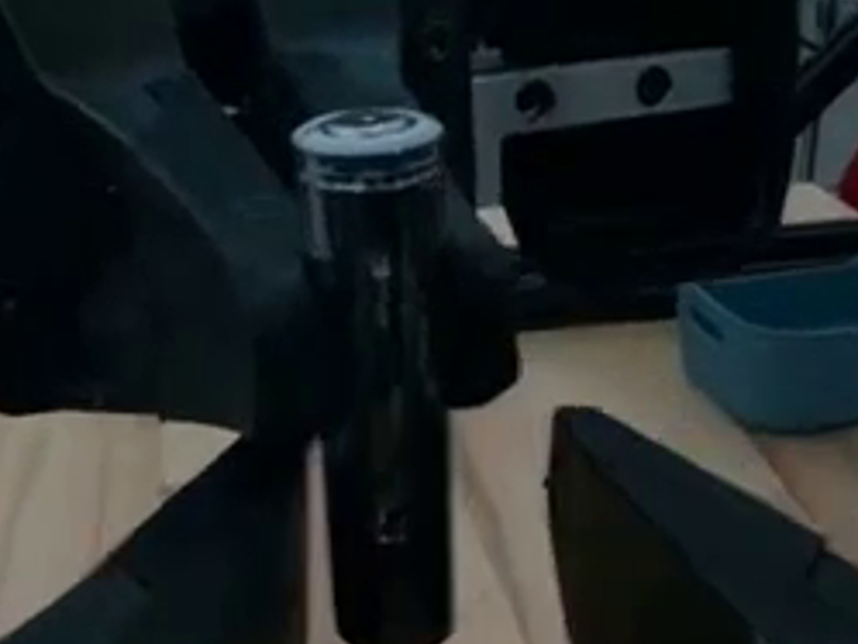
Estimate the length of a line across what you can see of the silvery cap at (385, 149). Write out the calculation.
Physical span ~ 1.1 cm
Edge pixels: (294, 149), (442, 149)
Span in pixels = 442 - 294 = 148 px
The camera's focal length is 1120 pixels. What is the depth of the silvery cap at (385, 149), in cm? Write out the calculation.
Distance = focal length * physical span / span in pixels = 1120 * 1.1 / 148 = 8.3 cm
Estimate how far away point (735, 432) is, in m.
0.534
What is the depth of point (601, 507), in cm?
8.8
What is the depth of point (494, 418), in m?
0.557
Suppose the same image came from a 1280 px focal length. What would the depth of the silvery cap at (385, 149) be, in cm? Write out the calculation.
Distance = focal length * physical span / span in pixels = 1280 * 1.1 / 148 = 9.5 cm
